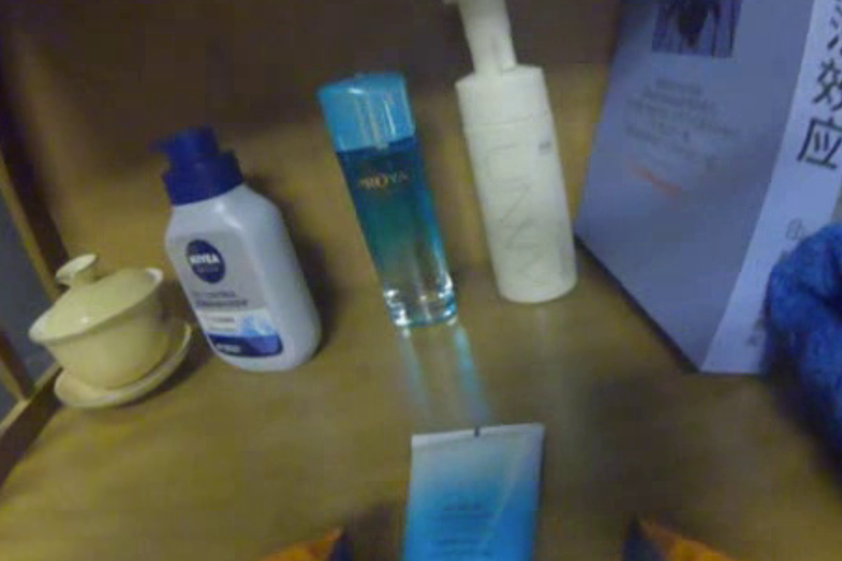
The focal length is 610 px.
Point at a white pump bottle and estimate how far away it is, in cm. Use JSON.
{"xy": [515, 157], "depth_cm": 27.1}
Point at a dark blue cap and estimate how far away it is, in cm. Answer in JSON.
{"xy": [202, 172], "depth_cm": 23.8}
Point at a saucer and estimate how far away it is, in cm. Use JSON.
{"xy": [127, 392], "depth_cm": 27.0}
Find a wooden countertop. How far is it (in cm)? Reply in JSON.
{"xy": [176, 494], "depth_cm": 21.6}
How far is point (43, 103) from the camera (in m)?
0.279
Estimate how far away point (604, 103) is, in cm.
31.6
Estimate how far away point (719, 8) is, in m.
0.205
